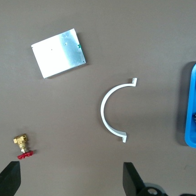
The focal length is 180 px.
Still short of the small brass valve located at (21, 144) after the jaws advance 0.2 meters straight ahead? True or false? true
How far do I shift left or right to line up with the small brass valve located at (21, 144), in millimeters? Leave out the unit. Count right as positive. -185
